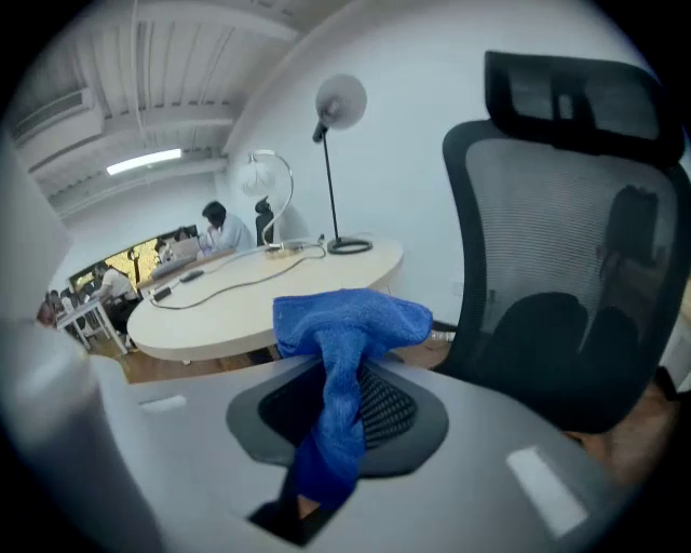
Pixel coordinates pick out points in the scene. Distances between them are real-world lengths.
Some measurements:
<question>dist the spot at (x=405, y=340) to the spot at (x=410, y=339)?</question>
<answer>3 mm.</answer>
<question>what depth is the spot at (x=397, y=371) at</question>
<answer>72 mm.</answer>
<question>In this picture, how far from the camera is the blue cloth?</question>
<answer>90 mm.</answer>
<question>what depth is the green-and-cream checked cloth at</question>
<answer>I'd need a view that shows the green-and-cream checked cloth, and this one doesn't.</answer>
